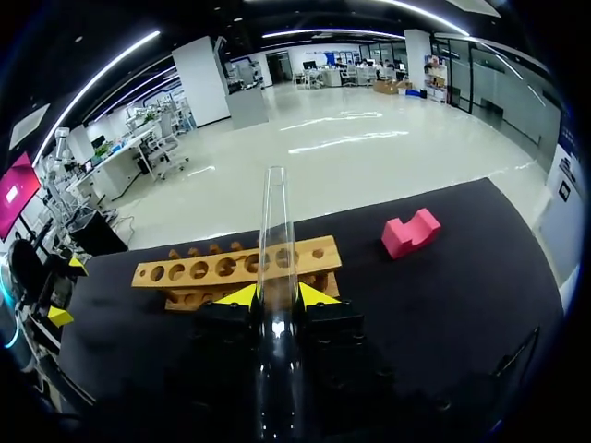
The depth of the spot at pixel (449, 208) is 0.3 m.
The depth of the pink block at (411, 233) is 0.2 m.
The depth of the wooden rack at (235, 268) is 0.2 m.
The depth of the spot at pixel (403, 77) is 4.2 m.
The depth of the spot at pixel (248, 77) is 4.7 m.
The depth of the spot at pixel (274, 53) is 4.7 m.
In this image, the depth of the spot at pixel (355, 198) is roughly 1.5 m.
